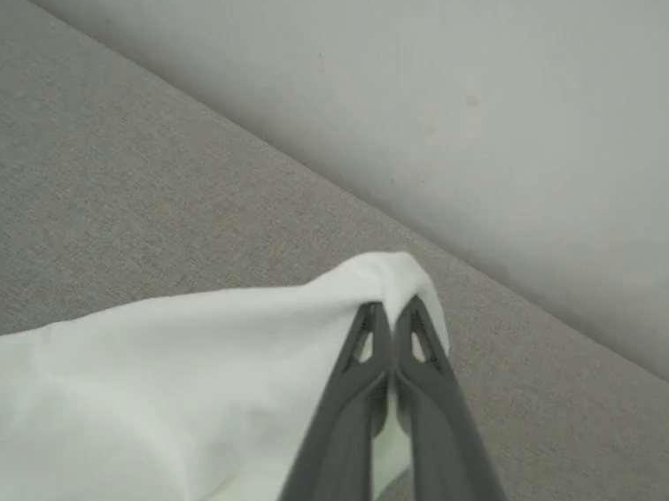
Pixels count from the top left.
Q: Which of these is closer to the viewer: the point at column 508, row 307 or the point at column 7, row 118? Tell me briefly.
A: Pretty sure it's the point at column 508, row 307.
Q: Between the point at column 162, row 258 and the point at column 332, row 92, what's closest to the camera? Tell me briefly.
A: The nearer one is the point at column 162, row 258.
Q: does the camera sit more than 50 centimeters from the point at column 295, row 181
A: no
